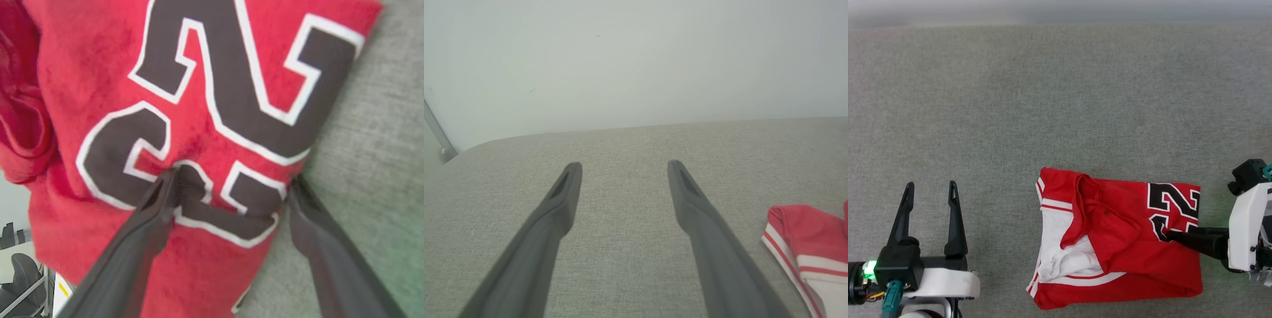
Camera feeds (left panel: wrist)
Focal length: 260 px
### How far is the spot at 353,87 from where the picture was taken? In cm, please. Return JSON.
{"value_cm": 7.6}

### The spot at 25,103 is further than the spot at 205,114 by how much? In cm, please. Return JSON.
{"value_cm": 4.1}

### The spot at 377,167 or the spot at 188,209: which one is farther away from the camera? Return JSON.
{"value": "spot at 188,209"}

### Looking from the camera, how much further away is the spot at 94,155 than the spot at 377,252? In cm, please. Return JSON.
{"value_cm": 3.2}

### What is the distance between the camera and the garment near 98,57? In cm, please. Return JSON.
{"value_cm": 11.2}

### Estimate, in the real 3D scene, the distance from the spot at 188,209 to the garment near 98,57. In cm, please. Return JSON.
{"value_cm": 7.4}

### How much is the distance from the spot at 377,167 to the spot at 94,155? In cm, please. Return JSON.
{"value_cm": 10.5}

